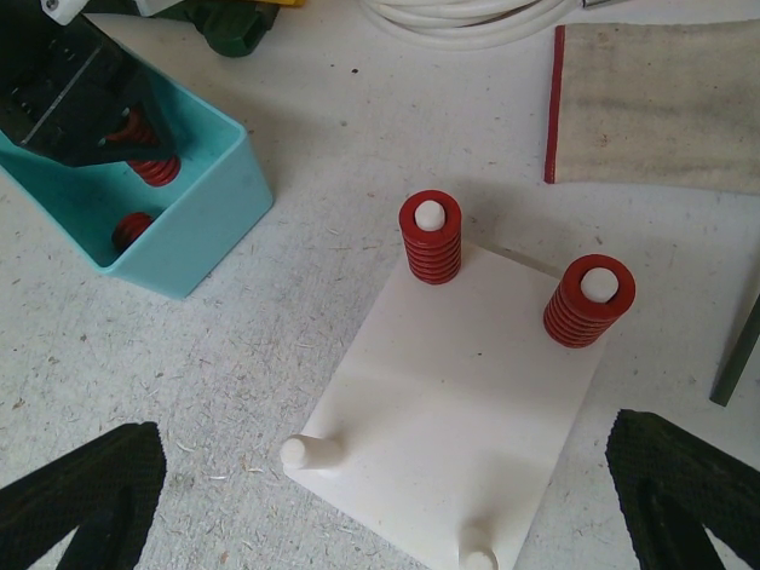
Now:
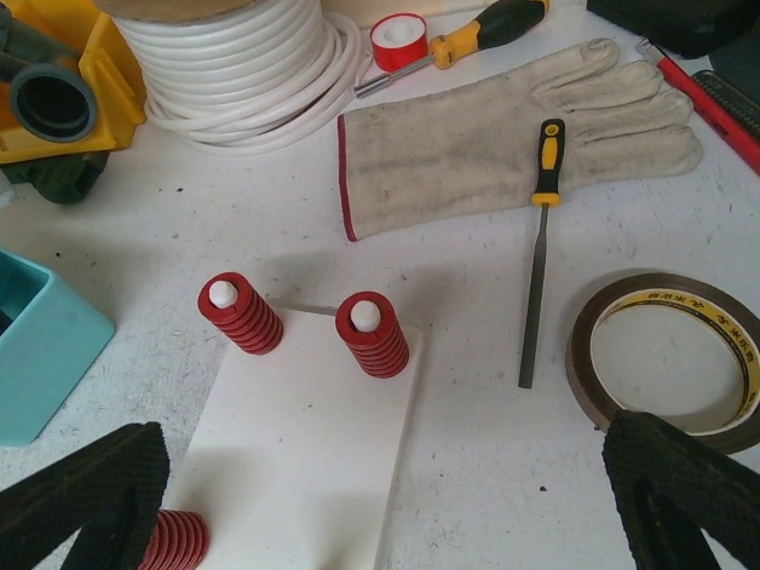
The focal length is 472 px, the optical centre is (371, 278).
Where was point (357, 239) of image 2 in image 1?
[555, 181]
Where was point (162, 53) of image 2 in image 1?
out of view
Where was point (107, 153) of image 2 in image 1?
[278, 7]
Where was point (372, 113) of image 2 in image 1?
[601, 32]
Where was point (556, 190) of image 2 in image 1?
out of view
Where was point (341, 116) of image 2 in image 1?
[561, 28]
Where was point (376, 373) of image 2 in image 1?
[567, 341]
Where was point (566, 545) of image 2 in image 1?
out of view
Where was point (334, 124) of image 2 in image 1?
[549, 35]
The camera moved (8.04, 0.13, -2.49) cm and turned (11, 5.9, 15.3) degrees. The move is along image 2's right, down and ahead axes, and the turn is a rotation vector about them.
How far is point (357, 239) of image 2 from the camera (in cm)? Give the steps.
In image 1: (555, 181)
Lens distortion: small
Without the rotation = (555, 181) rotated by (-11, -5.9, -15.3) degrees = (479, 238)
Disparity in x = 479 - 357 = 122 px
Pixels from centre = 479 - 371 = 108 px
Depth = (focal length * move right - pixels from centre * move ahead) / disparity = (472 * 8.04 - 108 * (-2.49)) / 122 = (3794.88 - (-268.92)) / 122 = 4063.8 / 122 = 33.3 cm
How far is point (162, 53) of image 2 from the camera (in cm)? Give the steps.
In image 1: out of view, so can't triangulate
Depth ~ 34.2 cm
